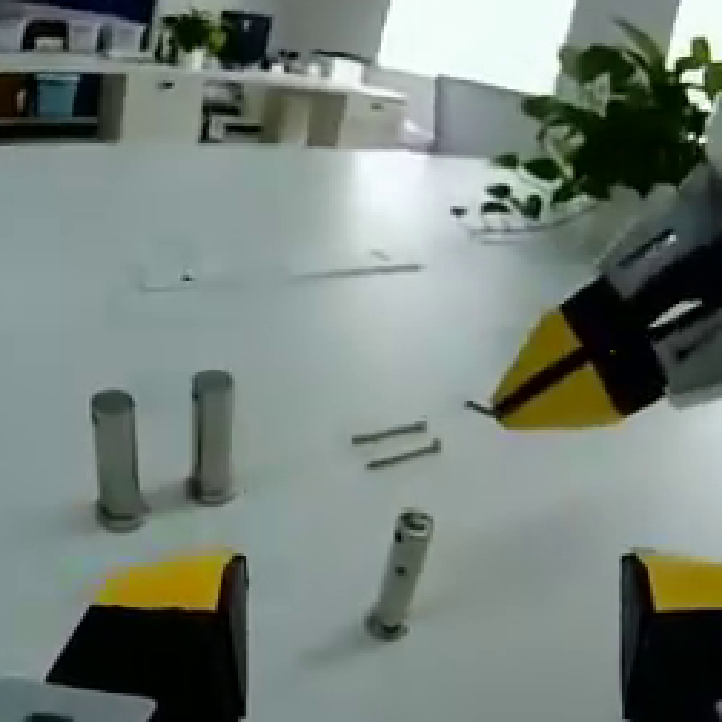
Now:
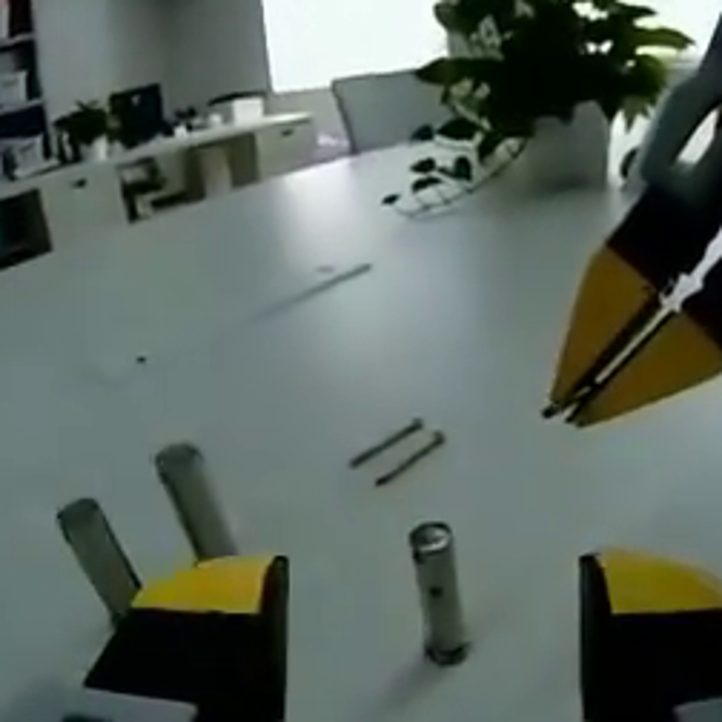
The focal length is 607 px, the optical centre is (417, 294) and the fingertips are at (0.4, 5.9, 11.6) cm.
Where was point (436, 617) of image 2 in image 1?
[390, 593]
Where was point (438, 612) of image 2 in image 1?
[394, 589]
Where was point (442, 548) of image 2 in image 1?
[422, 536]
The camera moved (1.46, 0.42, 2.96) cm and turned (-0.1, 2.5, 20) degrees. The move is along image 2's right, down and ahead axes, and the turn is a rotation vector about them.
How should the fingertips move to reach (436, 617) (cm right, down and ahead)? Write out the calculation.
In image 1: (390, 593)
Lens distortion: too large to triangulate
Depth: about 18.5 cm
Right of the camera: about 0.7 cm
Down from the camera: about 11.0 cm
Offset = (right, down, depth) - fingertips = (0.7, 11.0, 18.5) - (0.4, 5.9, 11.6) = (0.3, 5.1, 6.9) cm
Between the fingers? no
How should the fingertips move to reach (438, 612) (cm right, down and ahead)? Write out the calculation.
In image 1: (394, 589)
Lens distortion: too large to triangulate
Depth: about 18.4 cm
Right of the camera: about 0.7 cm
Down from the camera: about 10.7 cm
Offset = (right, down, depth) - fingertips = (0.7, 10.7, 18.4) - (0.4, 5.9, 11.6) = (0.3, 4.8, 6.8) cm
Between the fingers? no
